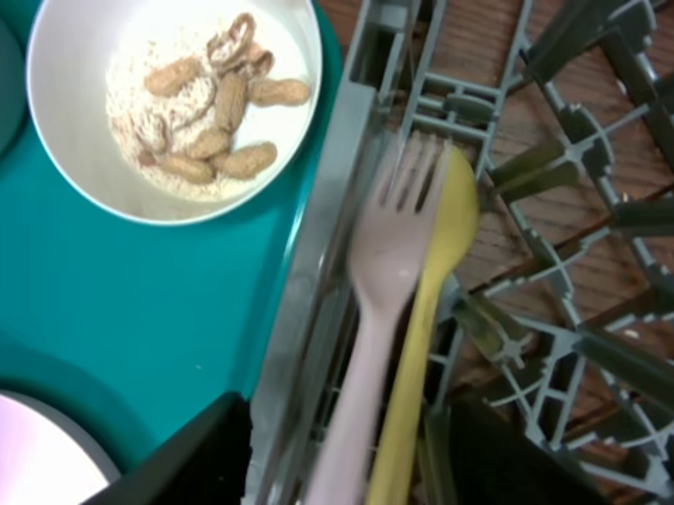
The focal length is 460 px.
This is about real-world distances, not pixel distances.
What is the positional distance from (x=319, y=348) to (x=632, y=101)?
0.564ft

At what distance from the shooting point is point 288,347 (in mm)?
118

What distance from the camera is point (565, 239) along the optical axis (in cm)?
19.4

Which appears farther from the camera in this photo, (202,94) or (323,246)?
(202,94)

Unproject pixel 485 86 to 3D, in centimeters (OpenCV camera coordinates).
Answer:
(6.2, -6.9, 18.7)

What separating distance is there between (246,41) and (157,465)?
194mm

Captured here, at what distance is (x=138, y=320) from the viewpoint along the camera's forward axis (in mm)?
229

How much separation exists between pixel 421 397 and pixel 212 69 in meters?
0.174

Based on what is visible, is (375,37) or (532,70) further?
(532,70)

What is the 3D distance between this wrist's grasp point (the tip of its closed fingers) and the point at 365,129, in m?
0.069

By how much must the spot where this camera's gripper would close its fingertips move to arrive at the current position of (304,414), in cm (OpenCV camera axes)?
(-1.3, 1.9, 5.6)

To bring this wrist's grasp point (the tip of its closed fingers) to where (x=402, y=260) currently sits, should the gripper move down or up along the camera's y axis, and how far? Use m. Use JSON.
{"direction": "up", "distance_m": 0.031}

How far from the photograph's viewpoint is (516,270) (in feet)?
0.640

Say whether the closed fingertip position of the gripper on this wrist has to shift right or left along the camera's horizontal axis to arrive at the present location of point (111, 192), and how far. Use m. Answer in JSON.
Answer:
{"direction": "left", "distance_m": 0.096}

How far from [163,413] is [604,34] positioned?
10.44 inches

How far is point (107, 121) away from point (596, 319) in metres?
0.237

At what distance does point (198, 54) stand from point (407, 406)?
18.1 centimetres

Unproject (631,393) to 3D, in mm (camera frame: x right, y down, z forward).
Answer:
(121, 58, 183)

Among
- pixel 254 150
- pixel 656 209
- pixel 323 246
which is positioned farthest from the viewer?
pixel 254 150

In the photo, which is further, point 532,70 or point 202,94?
point 202,94

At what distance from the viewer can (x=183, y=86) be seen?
8.30 inches

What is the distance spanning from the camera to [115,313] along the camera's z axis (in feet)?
0.755

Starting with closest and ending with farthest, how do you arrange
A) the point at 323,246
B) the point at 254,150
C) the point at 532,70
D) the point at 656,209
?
1. the point at 323,246
2. the point at 656,209
3. the point at 532,70
4. the point at 254,150

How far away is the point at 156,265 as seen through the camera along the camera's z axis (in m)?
0.227

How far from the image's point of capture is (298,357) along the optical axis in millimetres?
119

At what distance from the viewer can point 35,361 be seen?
0.236 metres

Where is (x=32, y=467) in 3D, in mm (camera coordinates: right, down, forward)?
(-153, 109, 232)
